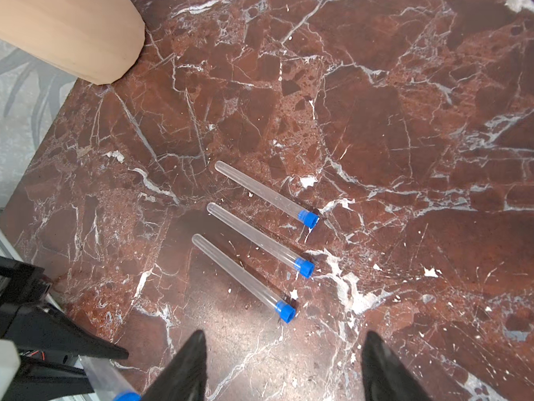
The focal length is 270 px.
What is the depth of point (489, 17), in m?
0.299
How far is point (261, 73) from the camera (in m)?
0.389
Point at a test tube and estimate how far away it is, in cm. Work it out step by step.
Location: (271, 299)
Opposite edges: (195, 234), (292, 317)
Size in the image = √((292 - 195)² + (317 - 234)²) = 128 px
True size ≈ 16.1 cm
Distance from the camera = focal length · true size / size in the image = 270 · 16.1 / 128 = 34.0 cm
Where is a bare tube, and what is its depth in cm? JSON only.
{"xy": [284, 254], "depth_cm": 30.9}
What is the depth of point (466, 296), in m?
0.249
